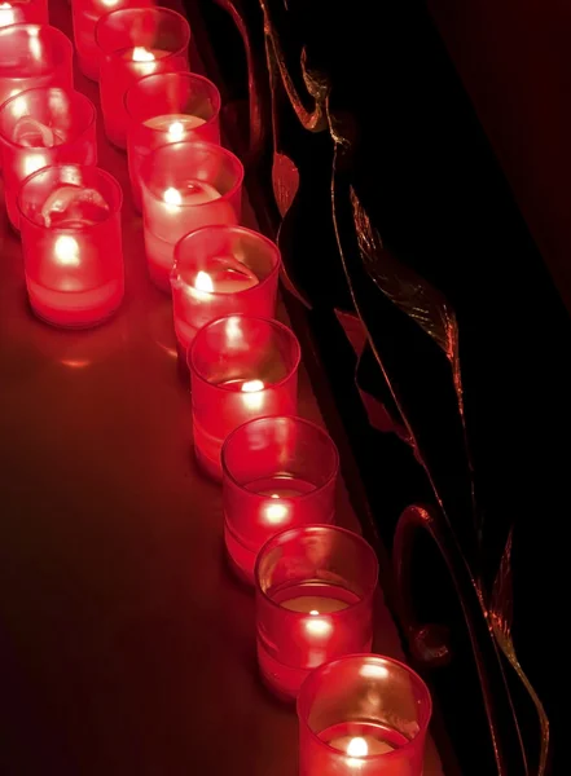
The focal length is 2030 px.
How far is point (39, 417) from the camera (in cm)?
99.1
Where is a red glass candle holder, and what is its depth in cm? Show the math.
Position in the image: (312, 602)
Edge pixels: (281, 697), (335, 527)
Apparent span = sqrt((335 - 281)**2 + (697 - 527)**2) = 178 px
True span ~ 7.7 cm
Distance = focal length * true span / apparent span = 2030 * 7.7 / 178 = 87.8 cm
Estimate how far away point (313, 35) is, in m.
0.903
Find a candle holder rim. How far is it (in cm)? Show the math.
Position in the image: (369, 658)
Edge pixels: (298, 693), (431, 706)
Apparent span = sqrt((431 - 298)**2 + (706 - 693)**2) = 134 px
True span ~ 5.4 cm
Distance = focal length * true span / apparent span = 2030 * 5.4 / 134 = 81.8 cm
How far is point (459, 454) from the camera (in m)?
0.769
